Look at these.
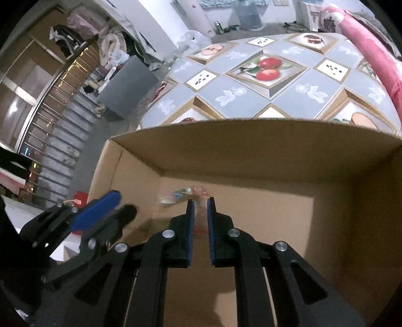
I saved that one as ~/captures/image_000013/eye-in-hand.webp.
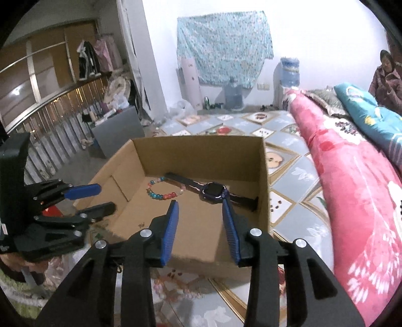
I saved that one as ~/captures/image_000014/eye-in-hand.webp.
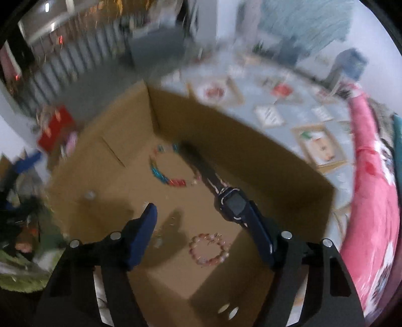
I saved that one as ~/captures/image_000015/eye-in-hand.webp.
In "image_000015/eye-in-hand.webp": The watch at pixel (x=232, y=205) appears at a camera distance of 219 millimetres.
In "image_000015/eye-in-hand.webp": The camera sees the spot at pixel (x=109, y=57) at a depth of 1628 millimetres.
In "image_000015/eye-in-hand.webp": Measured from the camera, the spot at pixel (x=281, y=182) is 181 millimetres away.
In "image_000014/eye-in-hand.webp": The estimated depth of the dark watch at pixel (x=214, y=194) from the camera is 304 millimetres.
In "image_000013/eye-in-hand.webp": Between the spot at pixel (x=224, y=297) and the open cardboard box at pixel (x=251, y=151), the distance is 178 millimetres.
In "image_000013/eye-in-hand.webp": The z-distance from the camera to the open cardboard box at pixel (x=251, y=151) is 126 millimetres.
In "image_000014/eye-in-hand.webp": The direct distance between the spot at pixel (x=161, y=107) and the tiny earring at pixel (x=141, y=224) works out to 1894 millimetres.
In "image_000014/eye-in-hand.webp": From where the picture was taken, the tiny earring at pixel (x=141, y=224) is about 286 millimetres away.
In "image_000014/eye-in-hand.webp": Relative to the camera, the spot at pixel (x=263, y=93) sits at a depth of 1876 millimetres.
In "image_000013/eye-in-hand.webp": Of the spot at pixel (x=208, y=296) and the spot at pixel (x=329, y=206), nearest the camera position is the spot at pixel (x=329, y=206).
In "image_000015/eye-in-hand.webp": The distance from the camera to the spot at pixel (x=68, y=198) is 171 millimetres.
